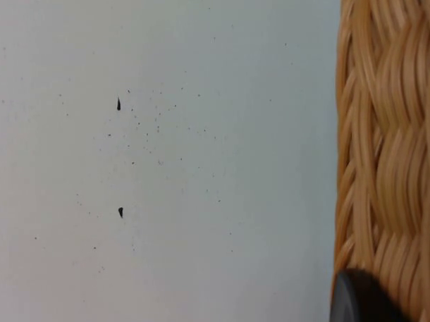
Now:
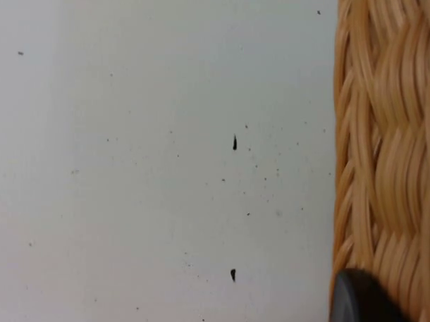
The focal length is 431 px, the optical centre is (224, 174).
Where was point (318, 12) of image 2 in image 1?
out of view
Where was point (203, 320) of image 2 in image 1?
[94, 248]
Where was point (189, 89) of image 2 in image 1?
[75, 59]
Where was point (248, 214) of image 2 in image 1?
[133, 163]
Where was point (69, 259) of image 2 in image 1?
out of view
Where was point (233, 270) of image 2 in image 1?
[121, 208]
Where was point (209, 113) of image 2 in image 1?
[94, 80]
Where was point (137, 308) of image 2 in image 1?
[36, 238]
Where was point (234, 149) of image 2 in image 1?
[118, 110]
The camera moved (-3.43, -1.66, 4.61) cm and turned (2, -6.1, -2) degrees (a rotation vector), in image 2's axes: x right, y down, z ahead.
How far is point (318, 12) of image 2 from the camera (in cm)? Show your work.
Same point in image 1: out of view, so can't triangulate
Depth by eye ≈ 20.1 cm
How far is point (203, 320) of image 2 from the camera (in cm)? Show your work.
Same point in image 1: (94, 248)
Lens distortion: small
Corrected for the turn = (94, 248) rotated by (-2, 6.1, 2) degrees = (139, 258)
Parallax in x = 139 - 203 = -64 px
Pixels from centre = 139 - 224 = -85 px
Depth = (focal length * move right - pixels from centre * move ahead) / parallax = (431 * (-3.43) - (-85) * 4.61) / (-64) = (-1478.33 - (-391.85)) / (-64) = -1086.48 / (-64) = 17.0 cm
